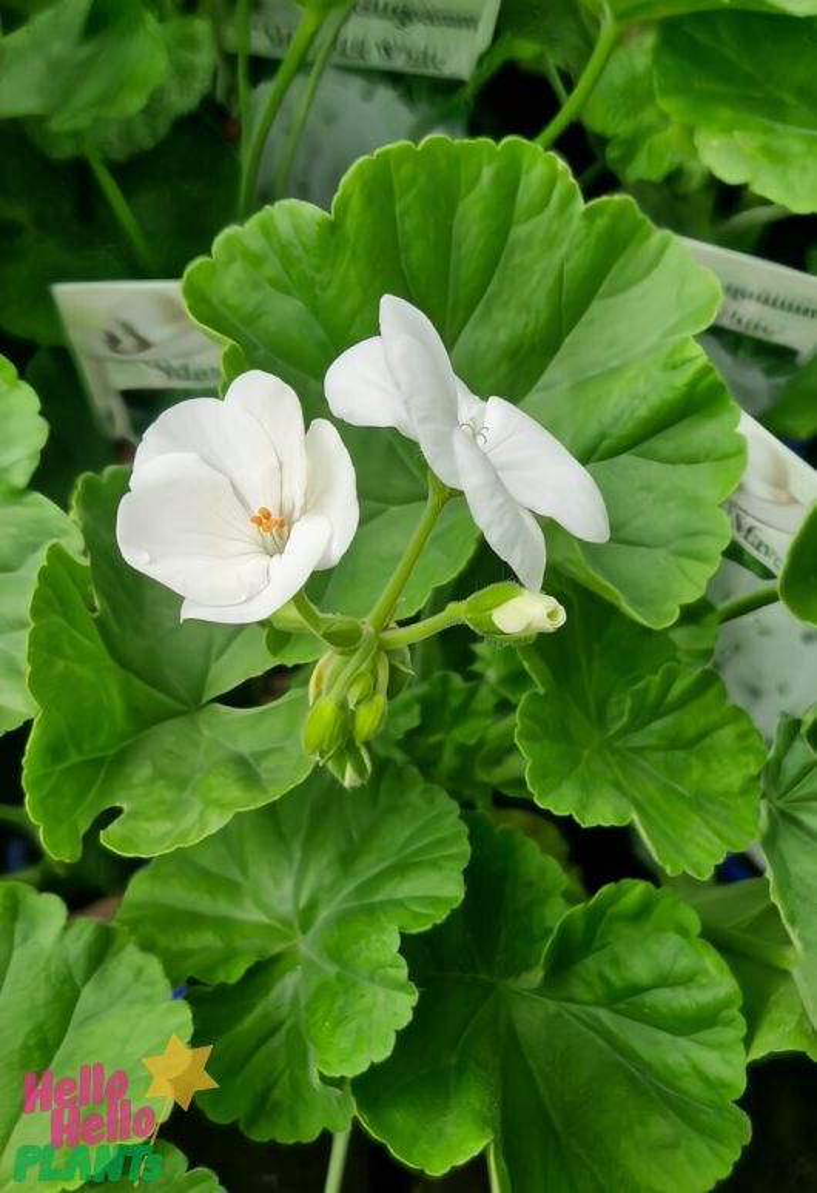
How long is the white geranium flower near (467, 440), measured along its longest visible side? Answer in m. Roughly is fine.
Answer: 0.05 meters
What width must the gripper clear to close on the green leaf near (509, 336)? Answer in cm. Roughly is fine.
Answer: 10 centimeters
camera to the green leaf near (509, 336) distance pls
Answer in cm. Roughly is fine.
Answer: 39 centimeters
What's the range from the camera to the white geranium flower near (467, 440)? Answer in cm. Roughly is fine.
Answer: 30 centimeters
